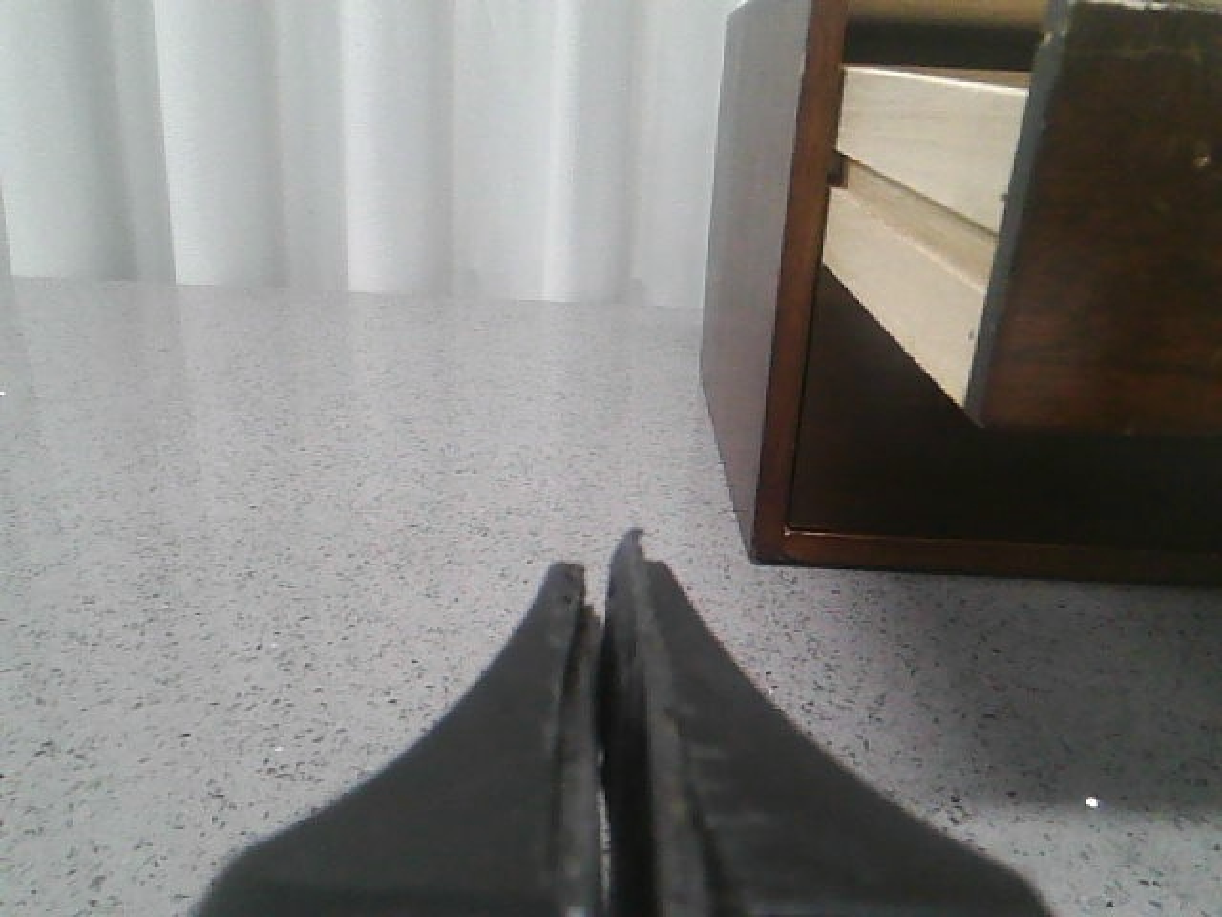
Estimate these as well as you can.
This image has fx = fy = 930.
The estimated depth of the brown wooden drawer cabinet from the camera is 193 mm.
